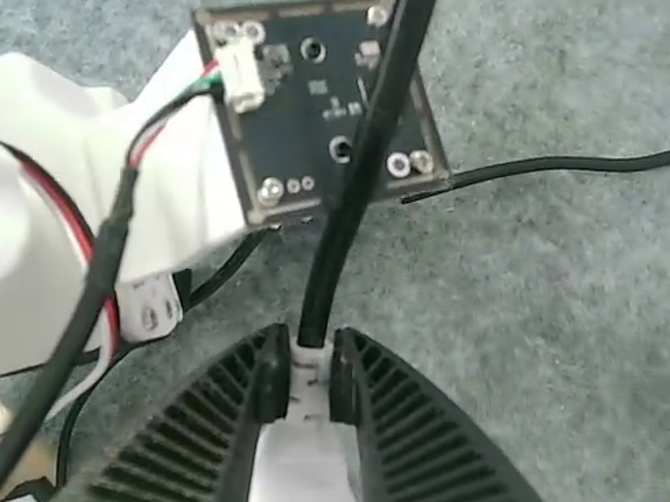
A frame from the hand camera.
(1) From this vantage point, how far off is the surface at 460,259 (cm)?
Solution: Roughly 24.3 cm.
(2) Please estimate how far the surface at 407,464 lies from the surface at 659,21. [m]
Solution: The distance is about 0.246 m.
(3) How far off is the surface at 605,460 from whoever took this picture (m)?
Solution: That's 0.228 m.
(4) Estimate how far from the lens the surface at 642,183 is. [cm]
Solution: Approximately 24.8 cm.
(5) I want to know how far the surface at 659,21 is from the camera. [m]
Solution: That's 0.261 m.
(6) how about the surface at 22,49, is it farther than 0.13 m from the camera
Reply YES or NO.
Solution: YES
